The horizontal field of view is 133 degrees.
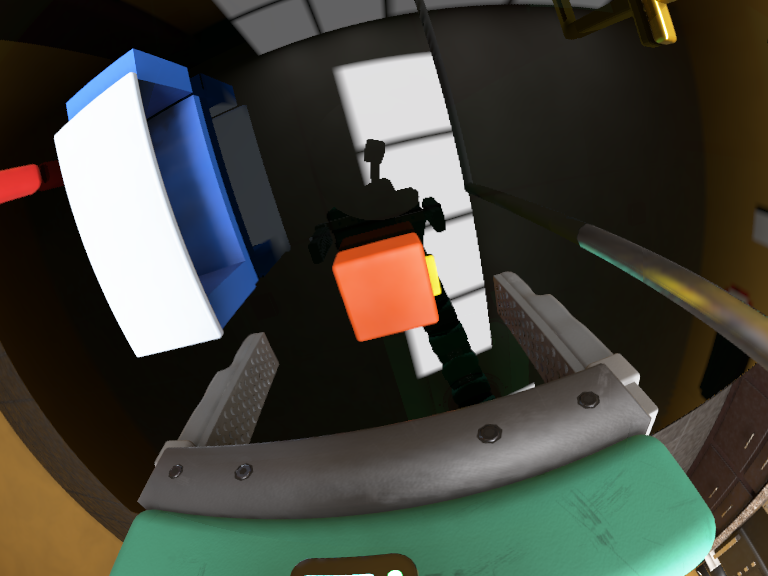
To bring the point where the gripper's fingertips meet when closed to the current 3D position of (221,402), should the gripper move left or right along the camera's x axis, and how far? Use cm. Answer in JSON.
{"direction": "left", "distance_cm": 5.7}

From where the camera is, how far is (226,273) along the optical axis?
194 millimetres

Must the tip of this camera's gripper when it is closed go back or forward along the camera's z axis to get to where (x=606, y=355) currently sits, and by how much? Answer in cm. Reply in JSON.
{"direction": "back", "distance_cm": 7.5}

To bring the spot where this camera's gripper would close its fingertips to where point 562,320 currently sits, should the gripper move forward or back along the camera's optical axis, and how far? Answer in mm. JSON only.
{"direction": "back", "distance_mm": 54}

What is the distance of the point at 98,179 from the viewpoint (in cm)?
11.8

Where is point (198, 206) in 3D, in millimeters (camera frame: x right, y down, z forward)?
(-127, -56, 196)

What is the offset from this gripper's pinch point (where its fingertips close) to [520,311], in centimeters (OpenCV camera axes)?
(5.2, -0.8, -3.8)

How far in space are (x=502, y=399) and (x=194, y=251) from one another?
0.222m

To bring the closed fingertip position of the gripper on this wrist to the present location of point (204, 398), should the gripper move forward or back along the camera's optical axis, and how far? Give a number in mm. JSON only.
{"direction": "back", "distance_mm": 43}

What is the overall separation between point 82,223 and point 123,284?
44 millimetres

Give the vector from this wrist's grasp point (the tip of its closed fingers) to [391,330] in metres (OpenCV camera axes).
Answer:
(0.007, 0.011, 0.057)

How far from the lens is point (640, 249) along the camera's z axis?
0.158 metres

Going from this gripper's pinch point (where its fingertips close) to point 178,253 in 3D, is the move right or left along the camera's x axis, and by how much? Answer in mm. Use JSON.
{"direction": "left", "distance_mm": 96}

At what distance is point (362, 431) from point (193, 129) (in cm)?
21.3

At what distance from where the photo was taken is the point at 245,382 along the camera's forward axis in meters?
0.121

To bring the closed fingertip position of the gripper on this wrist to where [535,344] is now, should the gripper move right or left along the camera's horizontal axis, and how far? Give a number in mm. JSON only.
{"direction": "right", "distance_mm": 54}

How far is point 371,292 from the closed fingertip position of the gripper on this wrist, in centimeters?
4.9

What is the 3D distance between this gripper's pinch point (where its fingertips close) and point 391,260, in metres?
0.051

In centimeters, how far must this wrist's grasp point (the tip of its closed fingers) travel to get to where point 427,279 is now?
5.7

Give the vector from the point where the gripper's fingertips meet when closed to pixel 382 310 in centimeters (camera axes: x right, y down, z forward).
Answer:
(0.1, -0.3, 5.1)
